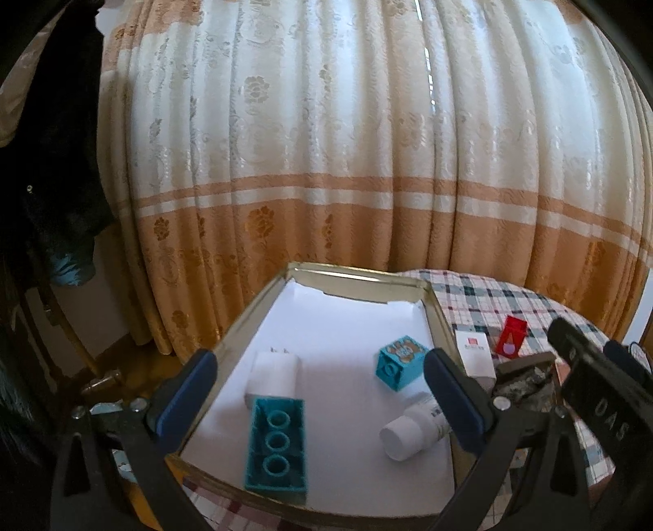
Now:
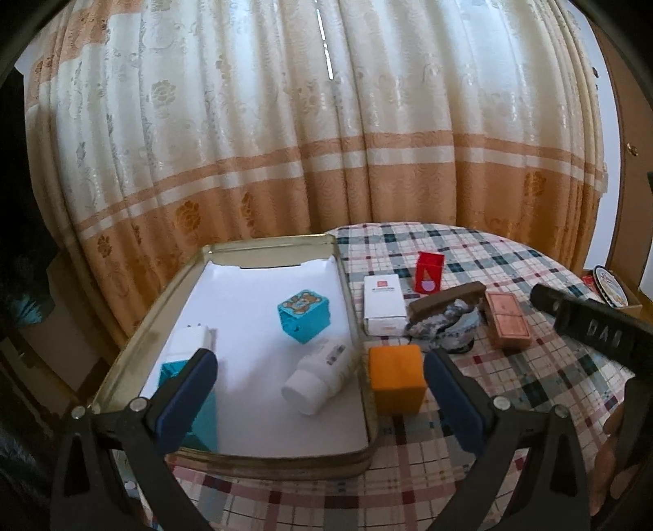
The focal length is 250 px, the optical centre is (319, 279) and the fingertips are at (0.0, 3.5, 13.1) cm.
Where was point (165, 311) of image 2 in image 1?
[246, 327]
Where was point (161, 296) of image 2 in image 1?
[245, 309]
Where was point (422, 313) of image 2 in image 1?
[507, 377]
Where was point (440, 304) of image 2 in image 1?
[521, 369]
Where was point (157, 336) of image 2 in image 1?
[231, 352]
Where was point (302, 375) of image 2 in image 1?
[406, 423]
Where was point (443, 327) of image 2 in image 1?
[526, 394]
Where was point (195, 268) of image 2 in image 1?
[278, 284]
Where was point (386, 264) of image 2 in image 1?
[467, 318]
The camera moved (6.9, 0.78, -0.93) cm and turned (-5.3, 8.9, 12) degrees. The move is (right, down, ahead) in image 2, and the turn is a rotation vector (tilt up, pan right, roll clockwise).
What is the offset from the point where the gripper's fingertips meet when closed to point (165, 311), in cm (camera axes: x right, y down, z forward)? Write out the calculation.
Match in image 1: (246, 327)
Lens distortion: too large to triangulate
Estimated depth ≈ 23.6 cm
Right of the camera ≈ -16.8 cm
Down from the camera ≈ 3.5 cm
From the fingertips = (right, down, depth) − fingertips = (-16.8, 3.5, 23.6) − (0.0, 3.5, 13.1) = (-16.8, 0.0, 10.5) cm
Between the fingers? no
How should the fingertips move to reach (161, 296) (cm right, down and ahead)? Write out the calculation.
Match in image 1: (245, 309)
Lens distortion: too large to triangulate
Estimated depth ≈ 22.9 cm
Right of the camera ≈ -16.9 cm
Down from the camera ≈ 1.8 cm
From the fingertips = (right, down, depth) − fingertips = (-16.9, 1.8, 22.9) − (0.0, 3.5, 13.1) = (-16.9, -1.7, 9.8) cm
Between the fingers? no
